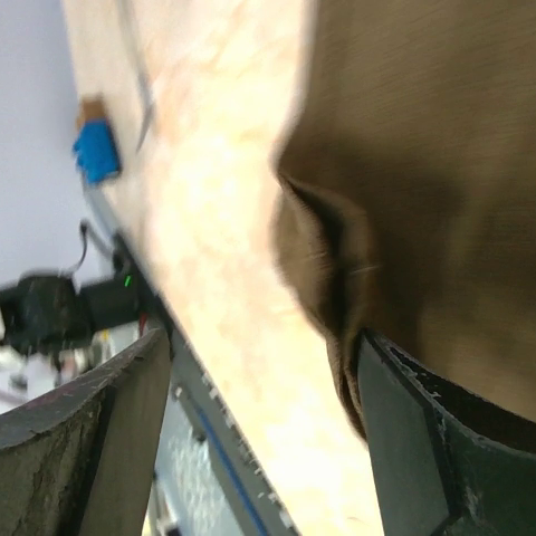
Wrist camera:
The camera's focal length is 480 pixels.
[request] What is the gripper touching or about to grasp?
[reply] Brown fabric
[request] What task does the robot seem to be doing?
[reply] It seems to be grasping the edge of a cloth, perhaps to fold or move it.
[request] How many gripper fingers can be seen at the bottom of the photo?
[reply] Two
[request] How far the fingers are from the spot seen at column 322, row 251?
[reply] Roughly 3.9 cm.
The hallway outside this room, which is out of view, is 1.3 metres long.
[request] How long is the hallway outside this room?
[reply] The hallway is 1.3 metres long.
